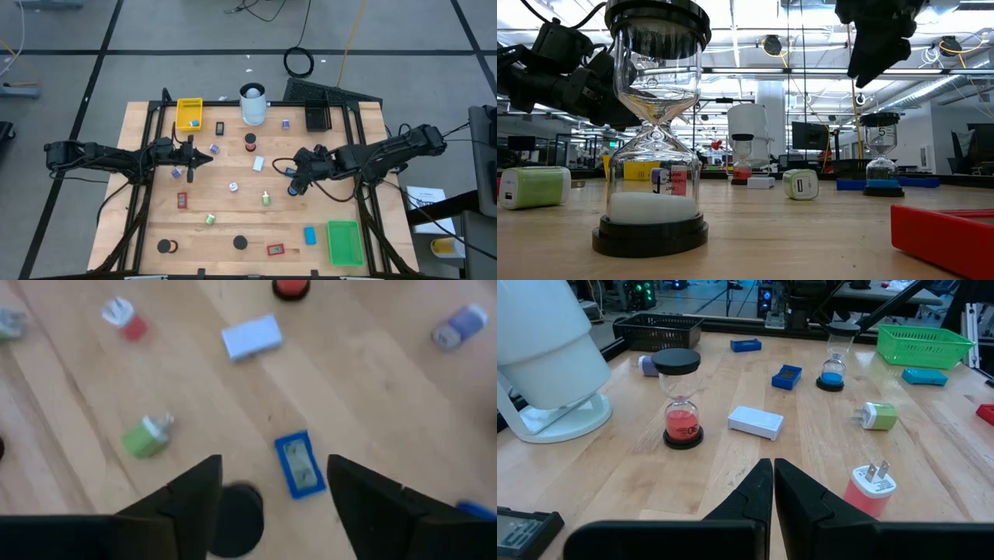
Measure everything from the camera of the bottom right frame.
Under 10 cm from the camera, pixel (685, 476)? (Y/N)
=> N
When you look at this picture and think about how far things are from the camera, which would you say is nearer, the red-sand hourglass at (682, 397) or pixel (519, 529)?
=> pixel (519, 529)
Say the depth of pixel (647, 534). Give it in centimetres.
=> 3.5 cm
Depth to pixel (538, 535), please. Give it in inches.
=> 6.9 in
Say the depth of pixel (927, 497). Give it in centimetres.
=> 23.4 cm
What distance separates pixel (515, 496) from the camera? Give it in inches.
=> 8.5 in
